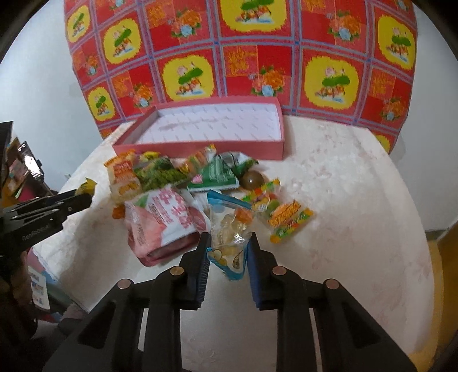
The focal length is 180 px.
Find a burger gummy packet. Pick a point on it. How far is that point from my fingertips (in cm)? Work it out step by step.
Where the fingertips would meet: pixel (231, 240), depth ≈ 12.9 cm
Burger gummy packet: pixel (231, 216), depth ≈ 11.8 cm
Ahead = object depth - fingertip depth = 11.8 - 12.9 = -1.1 cm
Right of the fingertips ≈ 0.0 cm
Down from the fingertips ≈ -2.0 cm
Distance = √(ahead² + right² + down²) = √((-1.1)² + 0.0² + (-2.0)²) = 2.3 cm
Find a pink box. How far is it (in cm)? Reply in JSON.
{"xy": [247, 124], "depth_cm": 29.6}
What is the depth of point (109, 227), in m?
0.174
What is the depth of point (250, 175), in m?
0.187
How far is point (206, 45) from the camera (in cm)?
24.8
